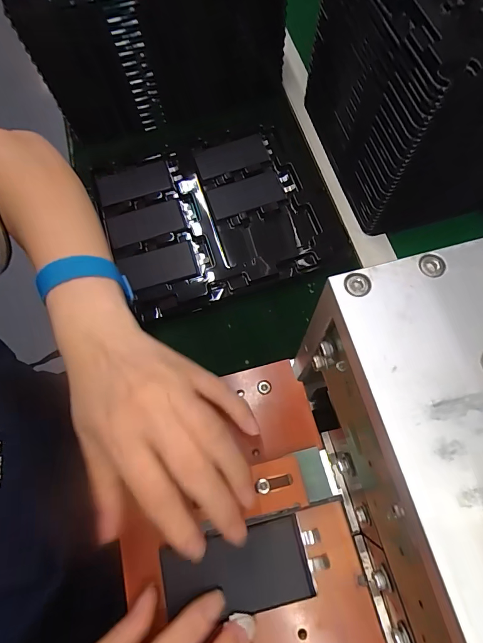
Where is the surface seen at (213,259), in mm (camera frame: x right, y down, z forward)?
(-30, -68, 404)

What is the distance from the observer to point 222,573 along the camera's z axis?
22.7 centimetres

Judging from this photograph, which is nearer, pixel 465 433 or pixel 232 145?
pixel 465 433

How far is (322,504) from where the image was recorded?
0.232 meters

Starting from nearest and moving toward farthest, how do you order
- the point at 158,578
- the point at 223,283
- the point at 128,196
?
the point at 158,578 < the point at 223,283 < the point at 128,196

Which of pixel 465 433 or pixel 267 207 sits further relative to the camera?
pixel 267 207

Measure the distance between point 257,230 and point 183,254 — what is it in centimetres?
10.2

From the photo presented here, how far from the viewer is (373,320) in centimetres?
13.6

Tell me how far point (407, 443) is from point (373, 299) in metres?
0.051

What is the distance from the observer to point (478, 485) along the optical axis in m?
0.118

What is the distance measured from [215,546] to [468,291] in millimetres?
200

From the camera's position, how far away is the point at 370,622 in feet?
0.704

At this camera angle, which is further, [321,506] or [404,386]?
[321,506]

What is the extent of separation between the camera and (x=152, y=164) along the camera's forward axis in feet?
1.461

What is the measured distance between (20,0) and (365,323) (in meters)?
0.508

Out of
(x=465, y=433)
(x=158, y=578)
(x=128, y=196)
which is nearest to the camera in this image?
(x=465, y=433)

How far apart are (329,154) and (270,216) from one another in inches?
5.76

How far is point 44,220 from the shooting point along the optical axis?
28.7cm

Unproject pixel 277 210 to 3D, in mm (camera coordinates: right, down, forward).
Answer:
(40, -125, 418)

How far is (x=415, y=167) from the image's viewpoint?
1.114 ft

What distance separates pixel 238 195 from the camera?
1.390ft

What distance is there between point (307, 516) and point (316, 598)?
0.042m

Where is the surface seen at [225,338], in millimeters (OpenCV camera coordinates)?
(-18, 18, 401)
